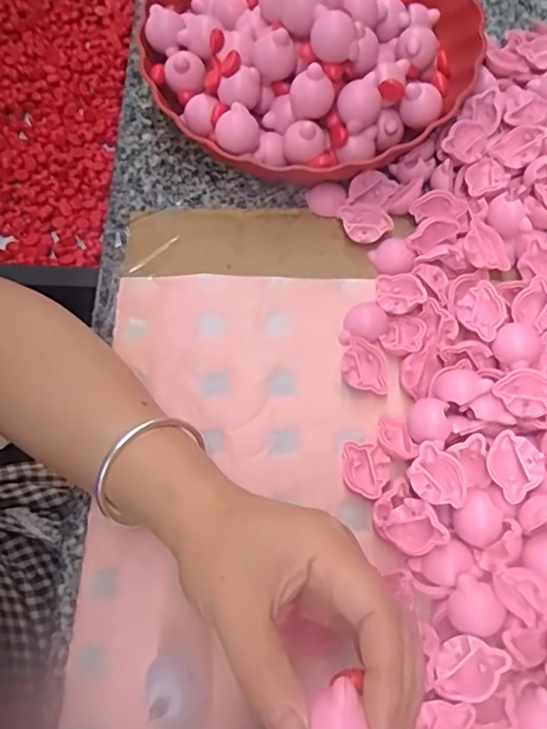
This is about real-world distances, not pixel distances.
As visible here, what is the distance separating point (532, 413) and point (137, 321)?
0.808 ft

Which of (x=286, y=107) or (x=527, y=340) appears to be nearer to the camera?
(x=527, y=340)

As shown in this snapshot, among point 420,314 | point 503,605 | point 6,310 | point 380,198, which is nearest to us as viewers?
point 503,605

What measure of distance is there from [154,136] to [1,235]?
0.34 metres

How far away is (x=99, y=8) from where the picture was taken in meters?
0.78

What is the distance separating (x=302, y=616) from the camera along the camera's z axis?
0.31 meters

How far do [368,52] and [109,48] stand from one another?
50.6 centimetres

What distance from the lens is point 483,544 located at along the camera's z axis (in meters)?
0.30

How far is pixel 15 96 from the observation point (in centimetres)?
73.3

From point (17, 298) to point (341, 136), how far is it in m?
0.23

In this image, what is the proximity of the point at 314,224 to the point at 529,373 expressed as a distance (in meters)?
0.17

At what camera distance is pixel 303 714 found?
211mm

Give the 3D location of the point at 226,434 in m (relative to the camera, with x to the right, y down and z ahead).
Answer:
(-0.028, 0.043, 0.357)

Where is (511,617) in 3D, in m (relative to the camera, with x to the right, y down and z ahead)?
(0.119, 0.127, 0.293)

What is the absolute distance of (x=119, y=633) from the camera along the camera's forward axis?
1.068ft

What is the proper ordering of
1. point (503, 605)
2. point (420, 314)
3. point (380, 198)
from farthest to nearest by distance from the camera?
point (380, 198), point (420, 314), point (503, 605)

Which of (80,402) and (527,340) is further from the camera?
(527,340)

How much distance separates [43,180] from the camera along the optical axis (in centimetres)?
69.7

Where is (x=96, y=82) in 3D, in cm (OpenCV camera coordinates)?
(-22.5, -35.9, 74.7)

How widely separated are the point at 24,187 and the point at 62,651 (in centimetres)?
55.0

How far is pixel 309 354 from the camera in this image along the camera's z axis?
1.227ft

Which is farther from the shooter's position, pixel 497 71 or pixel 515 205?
pixel 497 71

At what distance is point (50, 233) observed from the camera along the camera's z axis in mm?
689
